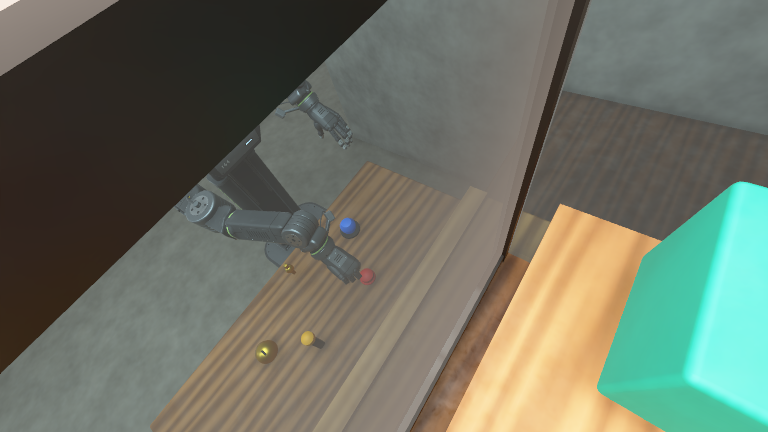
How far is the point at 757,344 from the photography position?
222 millimetres

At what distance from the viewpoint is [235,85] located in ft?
0.21

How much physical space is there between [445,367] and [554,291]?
1.374 ft

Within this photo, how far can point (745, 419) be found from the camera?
0.21 m

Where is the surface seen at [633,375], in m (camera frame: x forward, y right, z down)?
(0.294, 0.234, 0.149)

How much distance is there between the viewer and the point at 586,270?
0.49 m

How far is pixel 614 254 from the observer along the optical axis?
0.49 metres

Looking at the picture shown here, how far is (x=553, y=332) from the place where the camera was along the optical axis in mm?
454

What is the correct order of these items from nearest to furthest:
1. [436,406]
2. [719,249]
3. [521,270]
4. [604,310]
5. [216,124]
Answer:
[216,124], [719,249], [604,310], [436,406], [521,270]

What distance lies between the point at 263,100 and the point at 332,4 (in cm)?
3.0

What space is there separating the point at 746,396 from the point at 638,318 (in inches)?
5.52

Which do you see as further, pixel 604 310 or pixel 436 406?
pixel 436 406

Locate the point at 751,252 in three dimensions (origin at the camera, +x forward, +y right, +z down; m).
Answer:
(0.252, 0.296, 0.029)

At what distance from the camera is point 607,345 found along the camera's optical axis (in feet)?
1.42

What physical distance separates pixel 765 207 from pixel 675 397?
0.18 m

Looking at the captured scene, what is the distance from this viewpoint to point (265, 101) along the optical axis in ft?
0.24

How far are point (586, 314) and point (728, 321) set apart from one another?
0.24 m

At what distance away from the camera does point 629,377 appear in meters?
0.30

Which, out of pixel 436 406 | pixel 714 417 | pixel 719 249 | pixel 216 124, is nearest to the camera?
pixel 216 124

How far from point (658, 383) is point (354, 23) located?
343 millimetres

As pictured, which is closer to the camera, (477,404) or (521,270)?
(477,404)

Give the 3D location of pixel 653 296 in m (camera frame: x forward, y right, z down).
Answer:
(0.335, 0.288, 0.086)

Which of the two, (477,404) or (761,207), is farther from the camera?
(477,404)
